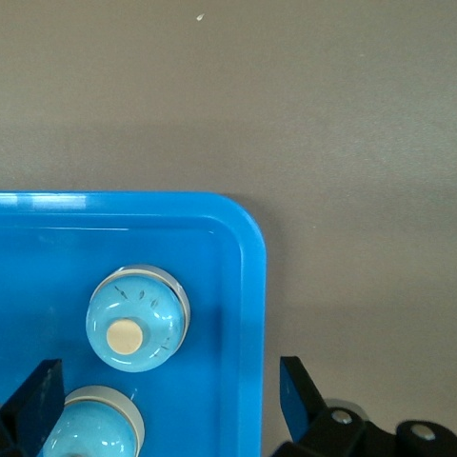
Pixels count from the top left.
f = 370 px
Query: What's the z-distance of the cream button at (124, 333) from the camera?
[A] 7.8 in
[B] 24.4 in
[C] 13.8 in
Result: A
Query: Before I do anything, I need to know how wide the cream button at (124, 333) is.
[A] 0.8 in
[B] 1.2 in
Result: A
